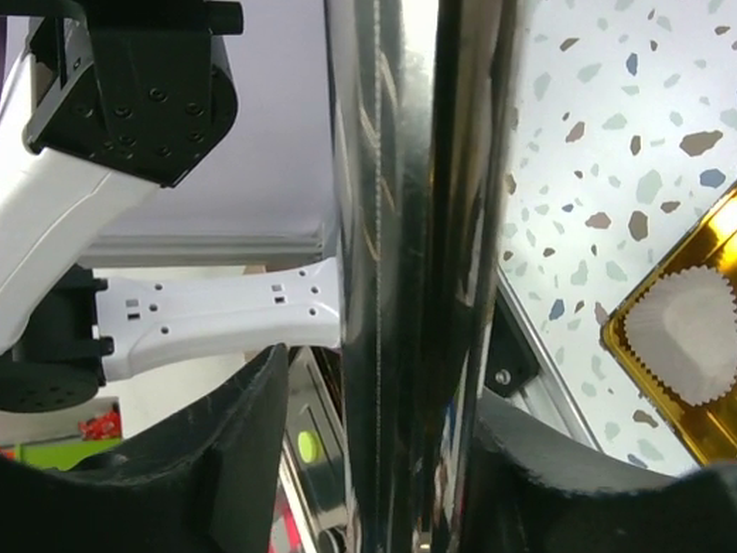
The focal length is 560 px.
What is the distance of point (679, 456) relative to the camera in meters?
0.379

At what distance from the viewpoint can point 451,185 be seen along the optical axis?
0.052 m

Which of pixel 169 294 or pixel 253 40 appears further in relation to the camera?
pixel 253 40

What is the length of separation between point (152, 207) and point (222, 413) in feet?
2.192

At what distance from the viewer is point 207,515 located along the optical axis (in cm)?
6.7

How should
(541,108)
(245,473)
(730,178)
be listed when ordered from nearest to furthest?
(245,473) < (730,178) < (541,108)

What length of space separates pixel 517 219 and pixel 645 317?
17.1 centimetres

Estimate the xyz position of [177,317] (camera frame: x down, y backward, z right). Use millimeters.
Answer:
(30, -397, -138)

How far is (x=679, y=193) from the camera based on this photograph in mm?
374

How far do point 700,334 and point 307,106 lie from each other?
1.588 feet

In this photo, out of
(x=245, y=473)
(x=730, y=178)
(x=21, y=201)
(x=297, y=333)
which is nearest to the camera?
(x=245, y=473)

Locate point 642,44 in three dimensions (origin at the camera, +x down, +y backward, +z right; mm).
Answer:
(-162, -394, 192)

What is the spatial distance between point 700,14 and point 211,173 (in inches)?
20.71

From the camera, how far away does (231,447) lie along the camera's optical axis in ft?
0.262

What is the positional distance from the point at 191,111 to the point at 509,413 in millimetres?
156

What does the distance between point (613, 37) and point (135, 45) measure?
1.200 ft

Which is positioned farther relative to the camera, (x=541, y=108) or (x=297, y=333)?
(x=541, y=108)

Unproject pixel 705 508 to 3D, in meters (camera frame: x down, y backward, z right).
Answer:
(0.014, -0.033, 0.020)

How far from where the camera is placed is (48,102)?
0.634 feet

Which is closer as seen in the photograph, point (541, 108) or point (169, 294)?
point (169, 294)

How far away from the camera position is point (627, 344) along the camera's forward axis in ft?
1.215

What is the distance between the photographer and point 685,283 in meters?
0.338

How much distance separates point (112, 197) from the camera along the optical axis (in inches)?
9.10
